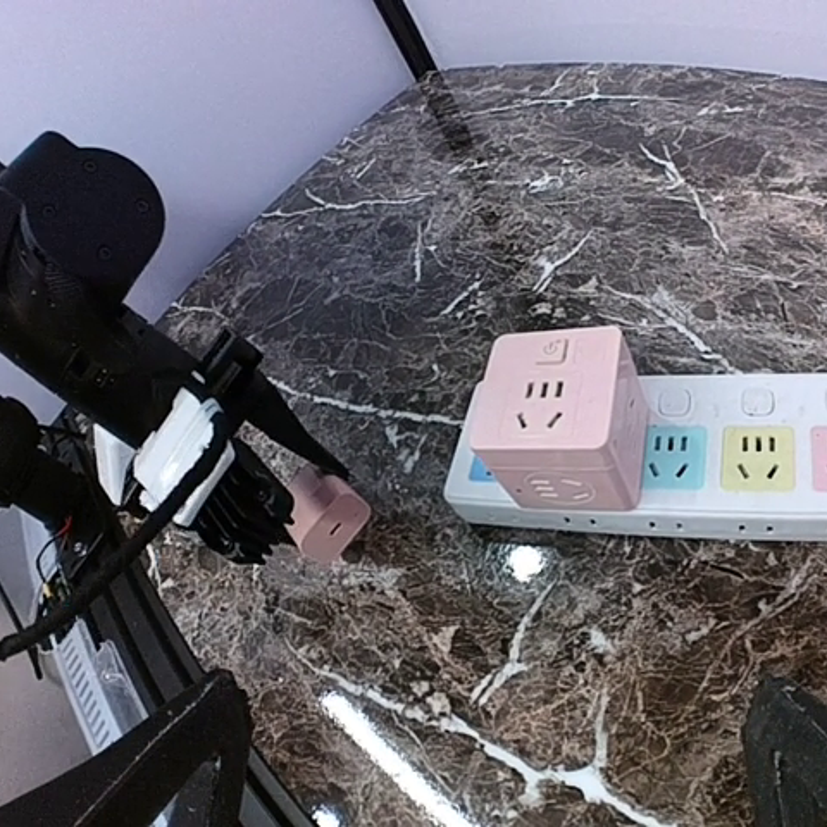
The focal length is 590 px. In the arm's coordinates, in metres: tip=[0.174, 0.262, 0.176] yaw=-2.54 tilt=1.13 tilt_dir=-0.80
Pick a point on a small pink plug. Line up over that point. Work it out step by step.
Small pink plug: pixel (331, 512)
Going straight down, the gripper lands at: (635, 759)
Error right in the image ≈ -0.135 m
Error up in the image ≈ 0.122 m
Image right, in the arm's axes = (cos(yaw), sin(yaw)) = (cos(-2.54), sin(-2.54)) = (-0.824, -0.566)
Image up, in the arm's axes = (-sin(yaw), cos(yaw)) = (0.566, -0.824)
Move = error right × image right + error up × image up = -0.135 × (-0.824, -0.566) + 0.122 × (0.566, -0.824) = (0.180, -0.024) m
Target = tip + move = (0.174, 0.262) + (0.180, -0.024) = (0.354, 0.238) m
Distance to move = √(0.180² + (-0.024)²) = 0.182 m
Lined up before the move (within 0.02 m)? 0.182 ≥ 0.02, so no
